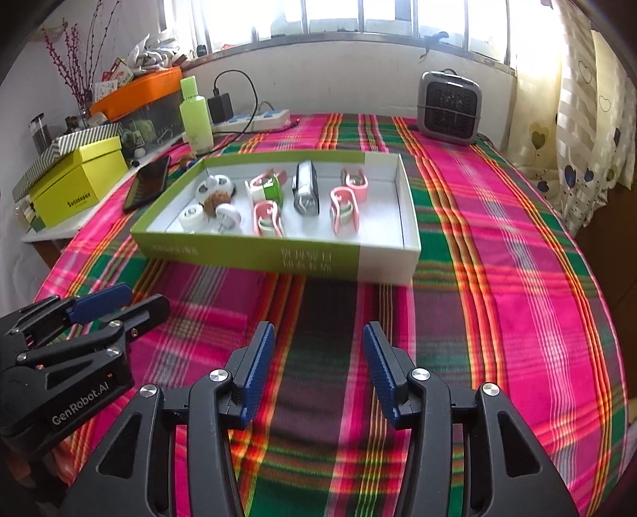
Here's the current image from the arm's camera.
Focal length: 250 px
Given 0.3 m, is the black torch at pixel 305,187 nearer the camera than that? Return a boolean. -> true
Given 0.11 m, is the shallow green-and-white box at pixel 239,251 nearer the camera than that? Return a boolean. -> false
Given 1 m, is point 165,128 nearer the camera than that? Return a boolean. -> true
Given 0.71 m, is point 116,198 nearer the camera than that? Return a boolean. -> true
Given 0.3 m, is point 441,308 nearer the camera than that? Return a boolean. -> true
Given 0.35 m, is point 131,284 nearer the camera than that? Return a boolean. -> true
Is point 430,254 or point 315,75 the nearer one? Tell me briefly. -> Going with point 430,254.
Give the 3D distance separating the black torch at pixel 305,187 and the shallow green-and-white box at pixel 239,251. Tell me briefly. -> It's about 0.082 m.
